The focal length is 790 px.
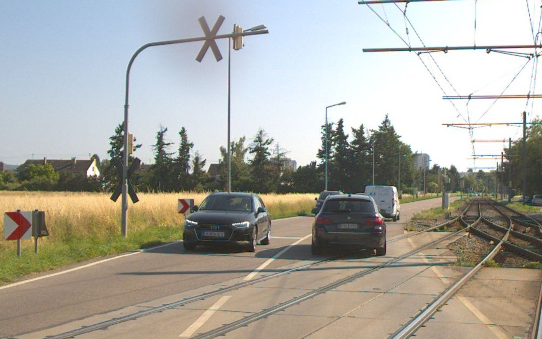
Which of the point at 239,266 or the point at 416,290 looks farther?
the point at 239,266

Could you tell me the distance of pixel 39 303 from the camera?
424 inches

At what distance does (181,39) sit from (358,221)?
7.49 meters

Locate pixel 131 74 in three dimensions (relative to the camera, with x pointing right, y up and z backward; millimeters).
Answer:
(-3897, 2543, -22823)

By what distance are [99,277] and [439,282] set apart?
5.82 metres

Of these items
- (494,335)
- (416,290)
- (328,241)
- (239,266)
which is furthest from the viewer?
(328,241)

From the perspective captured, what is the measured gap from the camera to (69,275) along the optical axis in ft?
46.0

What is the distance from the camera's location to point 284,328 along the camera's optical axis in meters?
8.93

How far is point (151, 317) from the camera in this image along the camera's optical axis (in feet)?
32.6

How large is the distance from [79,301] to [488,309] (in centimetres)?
554

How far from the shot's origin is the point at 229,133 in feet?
121

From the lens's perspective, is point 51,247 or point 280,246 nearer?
point 51,247

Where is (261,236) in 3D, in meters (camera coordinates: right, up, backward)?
(-0.25, -1.71, -21.35)

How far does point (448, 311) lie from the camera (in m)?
10.2

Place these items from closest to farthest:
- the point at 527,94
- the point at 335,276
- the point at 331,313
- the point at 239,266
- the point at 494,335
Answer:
the point at 494,335, the point at 331,313, the point at 335,276, the point at 239,266, the point at 527,94

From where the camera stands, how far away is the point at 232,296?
11.8 m

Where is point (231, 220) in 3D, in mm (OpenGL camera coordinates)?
(-989, -1225, -20326)

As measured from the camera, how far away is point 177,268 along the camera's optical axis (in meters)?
15.6

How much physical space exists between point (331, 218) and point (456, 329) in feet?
32.8

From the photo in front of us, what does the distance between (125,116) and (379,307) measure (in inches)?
535

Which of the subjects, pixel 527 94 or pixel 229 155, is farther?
pixel 527 94

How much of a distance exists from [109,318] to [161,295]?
1.99 metres

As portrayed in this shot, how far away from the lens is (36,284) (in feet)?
41.9
